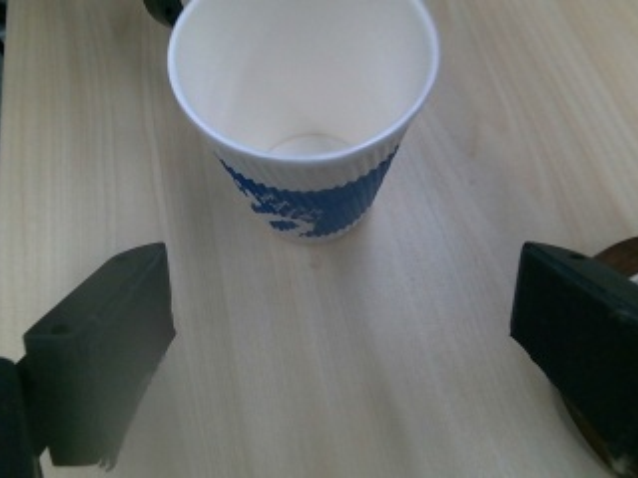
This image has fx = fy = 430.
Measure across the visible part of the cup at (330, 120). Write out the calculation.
Real size ~ 5.9 cm
Edges: (192, 120), (411, 120)
Apparent size = 411 - 192 = 219 px
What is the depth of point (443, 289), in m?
0.189
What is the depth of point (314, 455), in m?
0.168
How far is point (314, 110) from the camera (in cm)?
20.3
